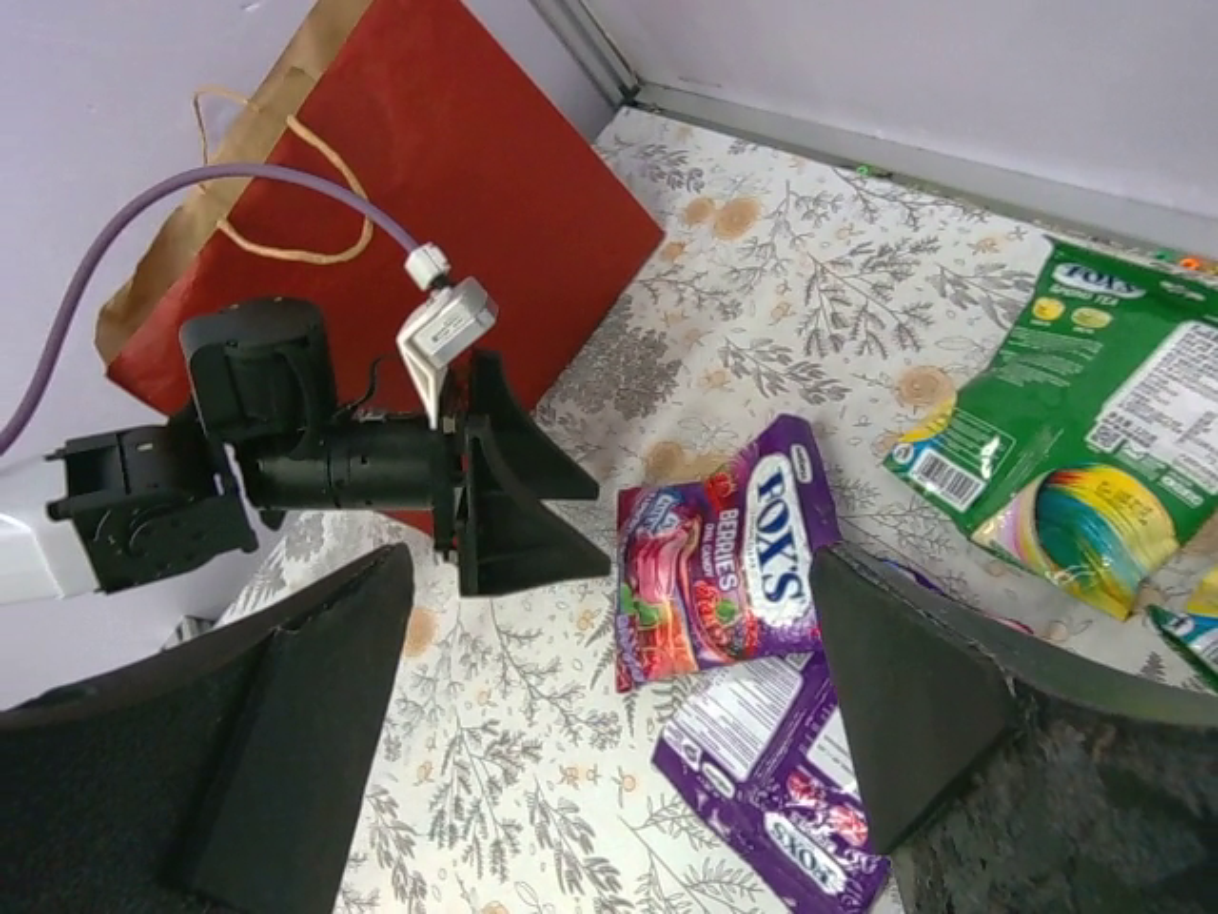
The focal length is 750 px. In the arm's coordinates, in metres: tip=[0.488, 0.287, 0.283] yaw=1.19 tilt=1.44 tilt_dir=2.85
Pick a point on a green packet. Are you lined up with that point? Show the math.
Green packet: pixel (1072, 457)
Going straight down, the gripper lands at: (938, 757)
Error right in the picture ≈ 0.091 m
Error up in the picture ≈ 0.116 m
Picture right, in the arm's axes = (cos(yaw), sin(yaw)) = (cos(1.19), sin(1.19)) = (0.372, 0.928)
Picture up, in the arm's axes = (-sin(yaw), cos(yaw)) = (-0.928, 0.372)
Move = error right * picture right + error up * picture up = 0.091 * (0.372, 0.928) + 0.116 * (-0.928, 0.372) = (-0.074, 0.128) m
Target = tip + move = (0.488, 0.287) + (-0.074, 0.128) = (0.414, 0.415) m
Distance to move = sqrt((-0.074)^2 + 0.128^2) = 0.148 m
Lined up (within 0.02 m)? 0.148 >= 0.02, so no
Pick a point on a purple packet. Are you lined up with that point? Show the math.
Purple packet: pixel (716, 551)
Going straight down, the gripper lands at: (938, 757)
Error right in the picture ≈ -0.081 m
Error up in the picture ≈ 0.105 m
Picture right, in the arm's axes = (cos(yaw), sin(yaw)) = (cos(1.19), sin(1.19)) = (0.372, 0.928)
Picture up, in the arm's axes = (-sin(yaw), cos(yaw)) = (-0.928, 0.372)
Move = error right * picture right + error up * picture up = -0.081 * (0.372, 0.928) + 0.105 * (-0.928, 0.372) = (-0.128, -0.036) m
Target = tip + move = (0.488, 0.287) + (-0.128, -0.036) = (0.360, 0.251) m
Distance to move = sqrt((-0.128)^2 + (-0.036)^2) = 0.133 m
Lined up (within 0.02 m)? 0.133 >= 0.02, so no
